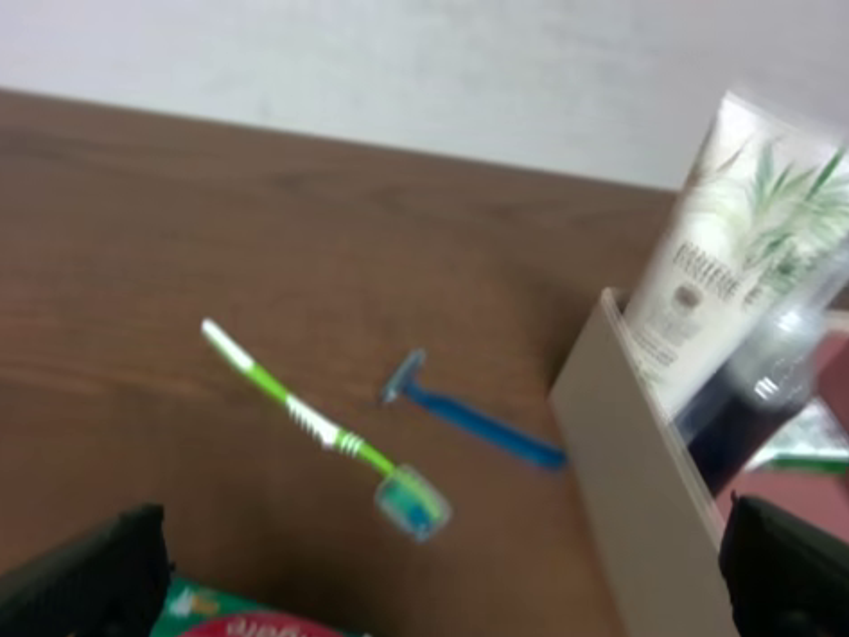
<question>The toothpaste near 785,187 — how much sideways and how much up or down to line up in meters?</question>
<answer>Right by 0.144 m / up by 0.018 m</answer>
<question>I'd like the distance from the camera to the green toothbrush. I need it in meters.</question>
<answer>0.295 m</answer>
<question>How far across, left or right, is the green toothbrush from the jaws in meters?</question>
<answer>Left by 0.011 m</answer>
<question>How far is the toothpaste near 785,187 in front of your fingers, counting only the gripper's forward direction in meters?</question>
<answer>0.166 m</answer>
